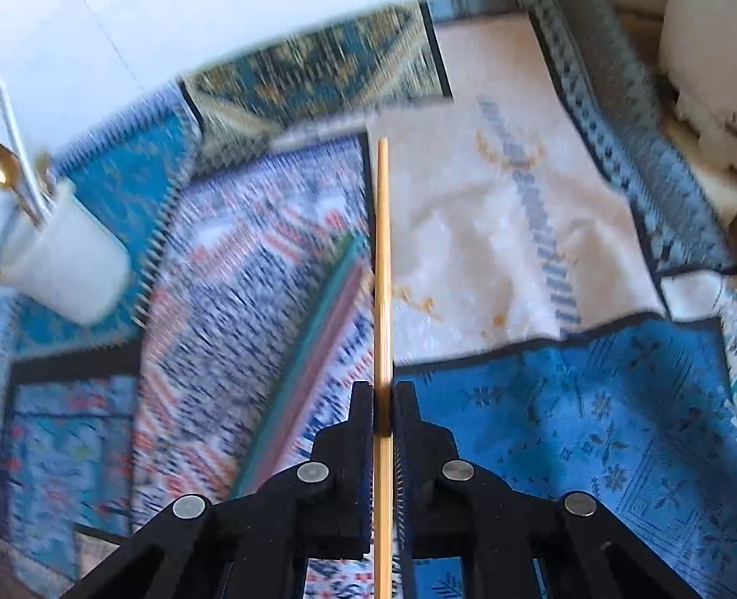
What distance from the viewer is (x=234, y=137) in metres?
0.338

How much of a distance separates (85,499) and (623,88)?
52.6 centimetres

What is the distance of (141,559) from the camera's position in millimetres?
50

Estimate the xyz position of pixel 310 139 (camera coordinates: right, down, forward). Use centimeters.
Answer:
(-4.8, -13.3, 30.5)

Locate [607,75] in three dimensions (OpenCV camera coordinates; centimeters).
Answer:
(19.7, -18.6, 24.2)

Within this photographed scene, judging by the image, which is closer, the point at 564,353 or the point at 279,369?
the point at 564,353

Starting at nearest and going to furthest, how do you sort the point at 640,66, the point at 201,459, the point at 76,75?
the point at 201,459 → the point at 640,66 → the point at 76,75

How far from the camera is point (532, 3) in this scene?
0.849 ft

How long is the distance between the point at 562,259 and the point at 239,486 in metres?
0.222

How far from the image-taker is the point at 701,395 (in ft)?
0.445

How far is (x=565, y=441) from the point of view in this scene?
160 mm

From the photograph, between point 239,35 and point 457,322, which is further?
point 239,35

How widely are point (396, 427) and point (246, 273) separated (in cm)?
18.9

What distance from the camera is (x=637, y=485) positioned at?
0.469 feet

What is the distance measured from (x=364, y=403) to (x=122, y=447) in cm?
21.2

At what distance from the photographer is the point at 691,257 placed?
0.181 meters

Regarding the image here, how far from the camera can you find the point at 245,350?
22.8 cm
